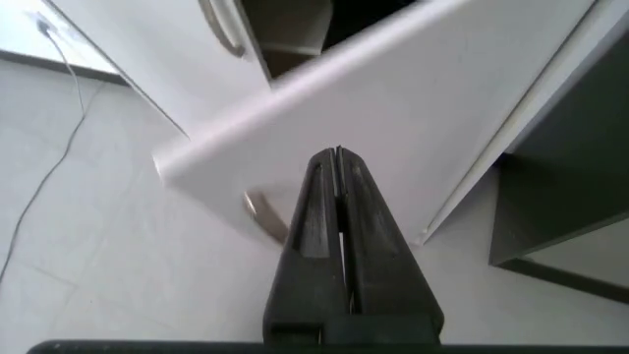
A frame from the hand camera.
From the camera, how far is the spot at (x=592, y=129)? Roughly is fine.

Its depth is about 54 centimeters.

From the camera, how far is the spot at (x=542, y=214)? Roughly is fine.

Its depth is about 65 centimeters.

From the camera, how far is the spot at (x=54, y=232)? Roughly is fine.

Its depth is about 119 centimeters.

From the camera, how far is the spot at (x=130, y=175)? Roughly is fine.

Its depth is about 122 centimeters.

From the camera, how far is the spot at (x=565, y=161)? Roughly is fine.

Its depth is about 60 centimeters.

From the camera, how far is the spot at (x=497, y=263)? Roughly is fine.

Its depth is about 84 centimeters.

